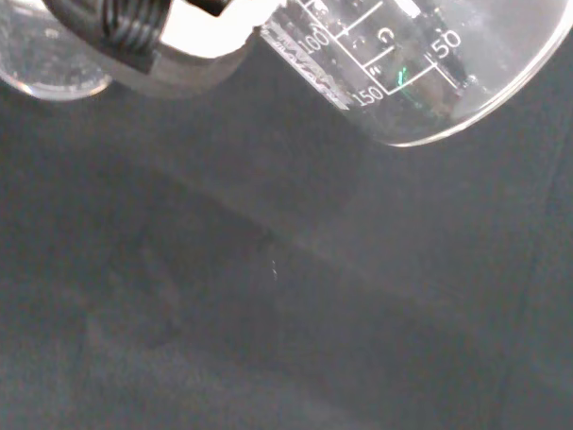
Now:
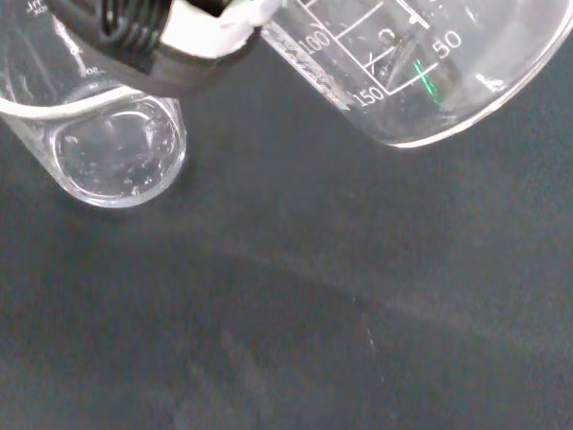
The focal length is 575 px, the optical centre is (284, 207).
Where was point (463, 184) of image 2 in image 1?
[371, 147]
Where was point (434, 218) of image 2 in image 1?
[344, 172]
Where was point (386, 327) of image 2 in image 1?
[289, 261]
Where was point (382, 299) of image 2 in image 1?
[290, 236]
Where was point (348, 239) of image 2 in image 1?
[270, 177]
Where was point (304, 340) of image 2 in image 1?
[218, 263]
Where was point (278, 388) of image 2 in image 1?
[188, 302]
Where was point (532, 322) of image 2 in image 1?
[401, 273]
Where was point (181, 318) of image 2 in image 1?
[104, 224]
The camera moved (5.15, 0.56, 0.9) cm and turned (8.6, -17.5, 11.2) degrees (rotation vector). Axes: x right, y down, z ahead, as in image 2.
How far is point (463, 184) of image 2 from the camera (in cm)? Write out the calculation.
Match in image 1: (371, 147)
Lens distortion: small
Without the rotation = (371, 147) rotated by (-8.6, 17.5, -11.2) degrees = (557, 197)
Disparity in x = 557 - 463 = 94 px
Pixels from centre = 557 - 284 = 273 px
Depth = (focal length * move right - pixels from centre * move ahead) / disparity = (575 * 5.15 - 273 * 0.9) / 94 = (2961.25 - 245.7) / 94 = 2715.55 / 94 = 28.9 cm
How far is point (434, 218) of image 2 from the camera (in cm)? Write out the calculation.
Match in image 1: (344, 172)
Lens distortion: small
Without the rotation = (344, 172) rotated by (-8.6, 17.5, -11.2) degrees = (533, 229)
Disparity in x = 533 - 434 = 99 px
Pixels from centre = 533 - 284 = 249 px
Depth = (focal length * move right - pixels from centre * move ahead) / disparity = (575 * 5.15 - 249 * 0.9) / 99 = (2961.25 - 224.1) / 99 = 2737.15 / 99 = 27.6 cm
